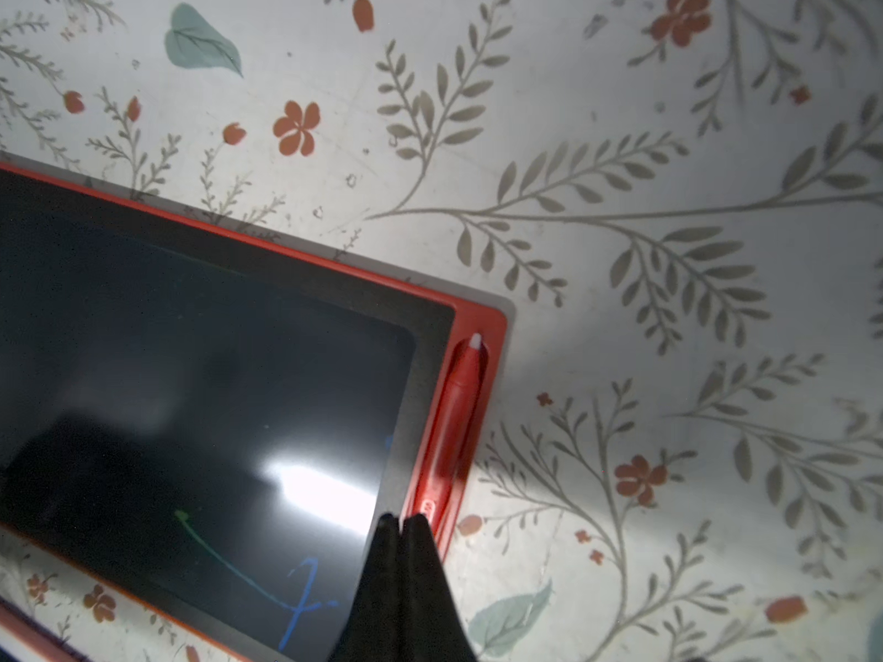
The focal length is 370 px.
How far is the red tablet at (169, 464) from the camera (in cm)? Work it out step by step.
Actual size ≈ 14.1 cm
Edges: (131, 594), (237, 233)
Size in pixels = √((237 - 131)² + (594 - 233)²) = 376 px
Distance = focal length · actual size / size in pixels = 370 · 14.1 / 376 = 13.9 cm
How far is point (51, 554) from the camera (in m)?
0.158
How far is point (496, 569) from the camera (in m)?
0.117
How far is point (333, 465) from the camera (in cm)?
12.4
